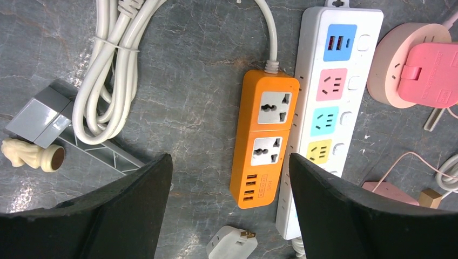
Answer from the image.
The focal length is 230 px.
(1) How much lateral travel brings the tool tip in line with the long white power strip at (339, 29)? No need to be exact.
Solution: 10 centimetres right to line up with the long white power strip at (339, 29).
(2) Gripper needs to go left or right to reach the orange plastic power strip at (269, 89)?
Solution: Going by the photo, right.
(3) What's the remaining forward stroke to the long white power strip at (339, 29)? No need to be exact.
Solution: Roughly 13 centimetres.
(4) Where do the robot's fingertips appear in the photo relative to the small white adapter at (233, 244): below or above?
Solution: The robot's fingertips appear above the small white adapter at (233, 244) in the photo.
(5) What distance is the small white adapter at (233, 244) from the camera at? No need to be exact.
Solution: 32 centimetres from the camera.
